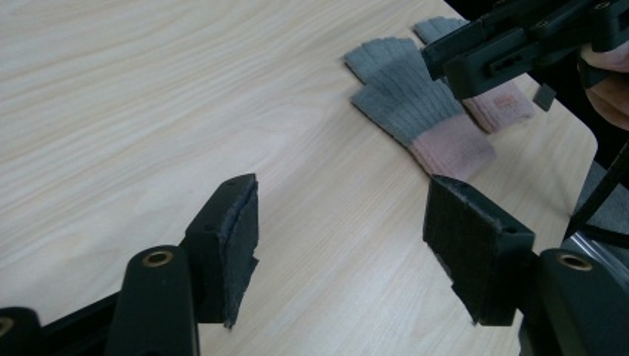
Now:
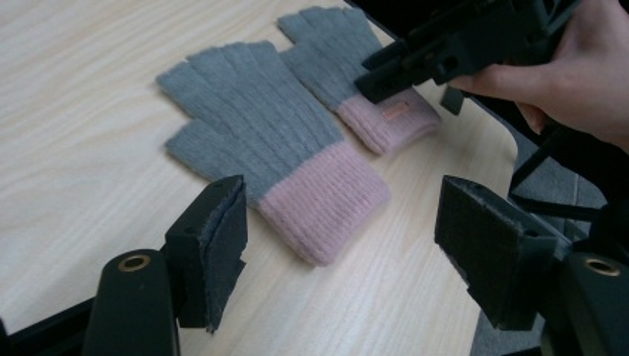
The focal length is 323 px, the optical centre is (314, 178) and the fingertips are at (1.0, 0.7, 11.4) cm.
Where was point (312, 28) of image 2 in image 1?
[438, 33]
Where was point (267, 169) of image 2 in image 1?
[416, 123]
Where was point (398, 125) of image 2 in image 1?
[506, 111]
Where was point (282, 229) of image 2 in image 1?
[427, 161]
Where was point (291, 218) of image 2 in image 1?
[434, 155]
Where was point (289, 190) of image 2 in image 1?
[432, 137]
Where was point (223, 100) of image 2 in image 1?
[385, 74]
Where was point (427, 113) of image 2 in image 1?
[526, 106]
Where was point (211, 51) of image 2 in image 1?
[376, 41]
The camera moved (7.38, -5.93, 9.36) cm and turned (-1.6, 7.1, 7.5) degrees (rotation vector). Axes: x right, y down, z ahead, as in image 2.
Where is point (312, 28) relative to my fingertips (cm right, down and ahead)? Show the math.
In image 1: (438, 33)
Lens distortion: small
Without the rotation = (438, 33) rotated by (1.6, -7.1, -7.5) degrees = (376, 15)
Disparity in x = 376 - 312 = 64 px
Pixels from centre = 376 - 314 = 62 px
Depth = (focal length * move right - pixels from centre * move ahead) / disparity = (323 * 7.38 - 62 * 9.36) / 64 = (2383.74 - 580.32) / 64 = 1803.42 / 64 = 28.2 cm
Right of the camera = (x - centre x) * depth / focal length = (312 - 314) * 28.2 / 323 = -0.2 cm
Down from the camera = (y - centre y) * depth / focal length = (28 - 178) * 28.2 / 323 = -13.1 cm
From the fingertips = (right, down, depth) - fingertips = (-0.2, -13.1, 28.2) - (1.0, 0.7, 11.4) = (-1.2, -13.8, 16.8) cm
If I closed now, would that point be between the fingertips? no
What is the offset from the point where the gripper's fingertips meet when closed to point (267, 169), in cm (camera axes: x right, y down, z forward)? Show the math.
In image 1: (416, 123)
Lens distortion: small
Without the rotation = (416, 123) rotated by (1.6, -7.1, -7.5) degrees = (366, 105)
Disparity in x = 366 - 267 = 99 px
Pixels from centre = 366 - 314 = 52 px
Depth = (focal length * move right - pixels from centre * move ahead) / disparity = (323 * 7.38 - 52 * 9.36) / 99 = (2383.74 - 486.72) / 99 = 1897.02 / 99 = 19.2 cm
Right of the camera = (x - centre x) * depth / focal length = (267 - 314) * 19.2 / 323 = -2.8 cm
Down from the camera = (y - centre y) * depth / focal length = (169 - 178) * 19.2 / 323 = -0.5 cm
From the fingertips = (right, down, depth) - fingertips = (-2.8, -0.5, 19.2) - (1.0, 0.7, 11.4) = (-3.8, -1.2, 7.8) cm
If I closed now, would that point be between the fingertips? no
